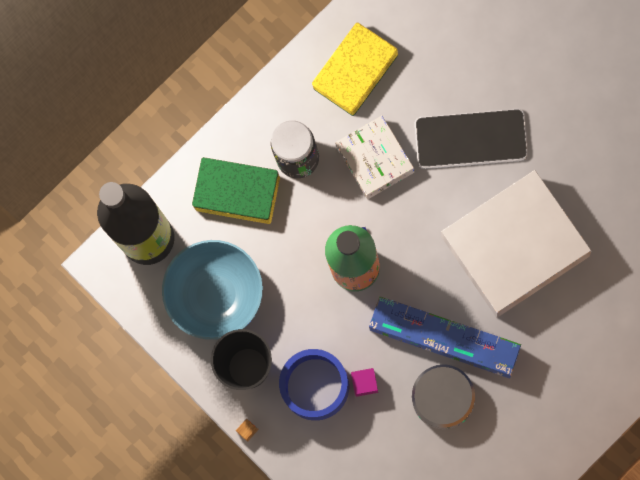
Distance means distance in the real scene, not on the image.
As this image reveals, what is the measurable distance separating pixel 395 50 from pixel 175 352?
0.517 metres

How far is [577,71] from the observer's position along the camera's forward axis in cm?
284.4

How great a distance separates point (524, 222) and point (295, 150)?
0.325 m

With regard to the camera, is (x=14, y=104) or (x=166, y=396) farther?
(x=166, y=396)

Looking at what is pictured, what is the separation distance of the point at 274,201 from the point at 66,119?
58.8cm

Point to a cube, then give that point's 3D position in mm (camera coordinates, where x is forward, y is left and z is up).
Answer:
(364, 382), at (2754, -60, -192)

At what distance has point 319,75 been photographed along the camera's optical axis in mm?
2837

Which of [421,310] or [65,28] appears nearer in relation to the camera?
[421,310]

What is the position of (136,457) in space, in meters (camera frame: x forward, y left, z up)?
(3.408, 0.306, -0.363)

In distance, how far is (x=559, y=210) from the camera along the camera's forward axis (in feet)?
9.059

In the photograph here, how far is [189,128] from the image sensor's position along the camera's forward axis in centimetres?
350.6

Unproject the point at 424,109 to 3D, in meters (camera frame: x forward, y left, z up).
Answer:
(2.849, -0.146, 0.182)

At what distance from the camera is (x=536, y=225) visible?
2760mm

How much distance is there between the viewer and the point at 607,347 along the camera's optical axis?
9.092 ft

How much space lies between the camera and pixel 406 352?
278.8cm

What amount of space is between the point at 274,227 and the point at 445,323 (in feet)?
0.911

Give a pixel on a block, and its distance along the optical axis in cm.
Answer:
[247,430], 276.3 cm

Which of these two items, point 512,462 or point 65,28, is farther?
point 65,28

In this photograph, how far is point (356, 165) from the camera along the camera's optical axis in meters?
2.811
